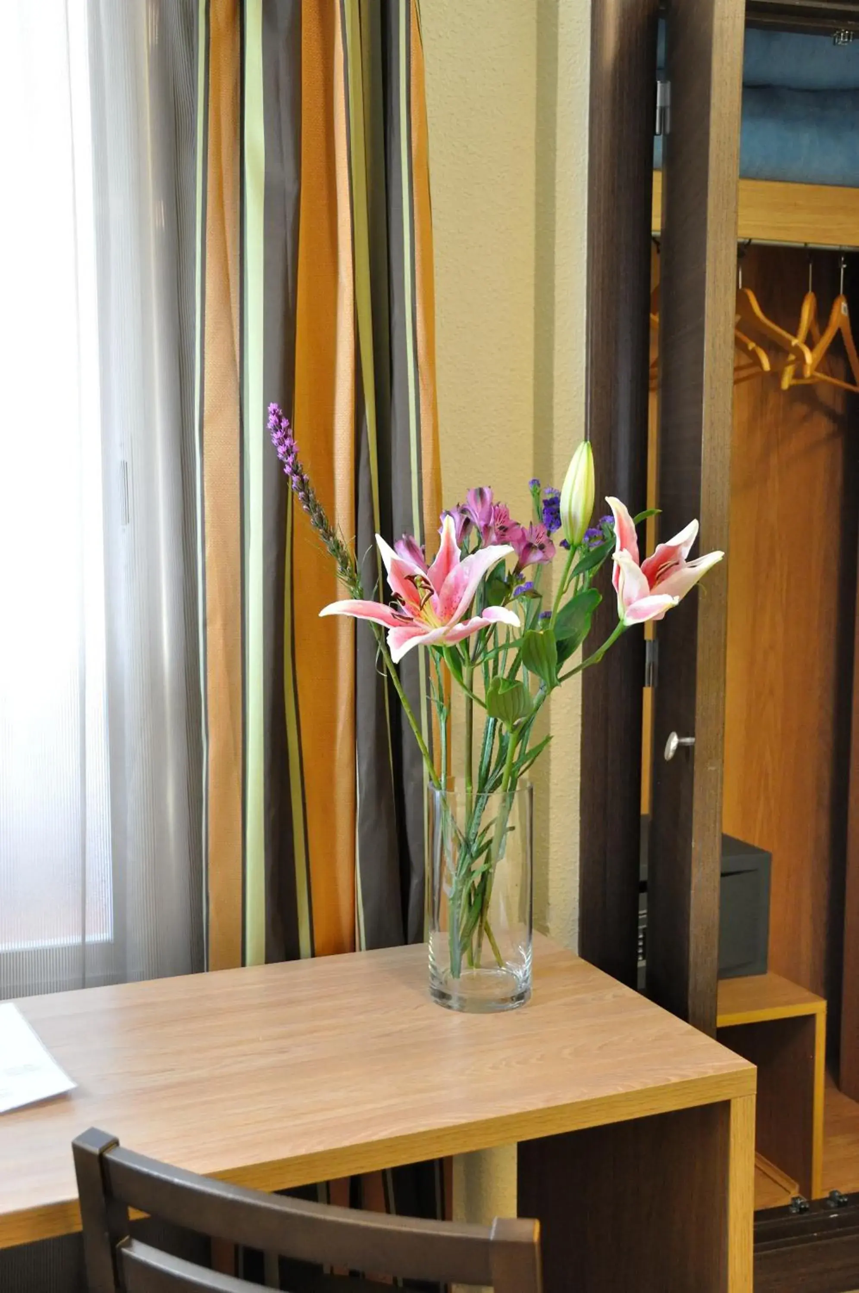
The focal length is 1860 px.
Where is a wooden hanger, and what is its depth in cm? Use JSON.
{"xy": [804, 331], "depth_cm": 302.6}
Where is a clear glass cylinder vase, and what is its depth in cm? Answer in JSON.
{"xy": [480, 897], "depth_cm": 231.7}
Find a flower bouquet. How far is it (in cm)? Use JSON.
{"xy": [497, 684], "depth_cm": 227.6}
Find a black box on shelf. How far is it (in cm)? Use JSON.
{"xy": [731, 908], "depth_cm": 288.4}
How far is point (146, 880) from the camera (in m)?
2.492
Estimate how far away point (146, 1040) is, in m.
2.213
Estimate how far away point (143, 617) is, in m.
2.472
